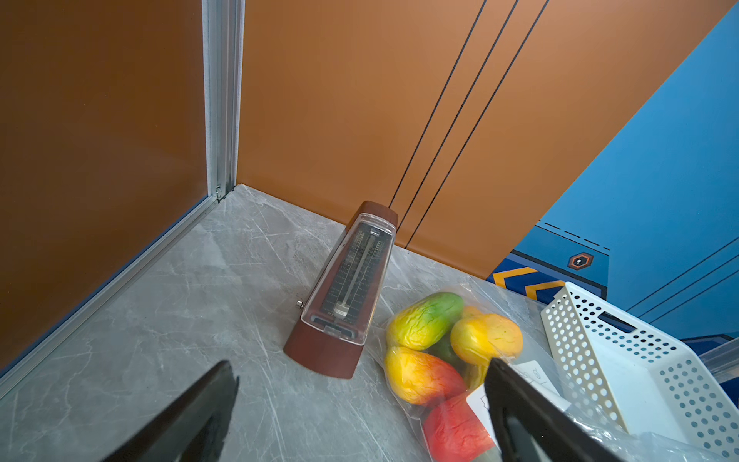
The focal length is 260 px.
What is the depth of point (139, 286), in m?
0.321
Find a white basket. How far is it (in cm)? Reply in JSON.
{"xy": [640, 372], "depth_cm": 51.5}
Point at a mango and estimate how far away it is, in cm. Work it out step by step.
Location: (419, 326)
Opposite edges: (388, 345), (462, 299)
Size in pixels = √((462 − 388)² + (345 − 299)²) = 87 px
Actual size ≈ 12.2 cm
Depth = focal length × actual size ÷ size in pixels = 260 × 12.2 ÷ 87 = 36.5 cm
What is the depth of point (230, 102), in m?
0.440
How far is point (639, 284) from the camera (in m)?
0.557
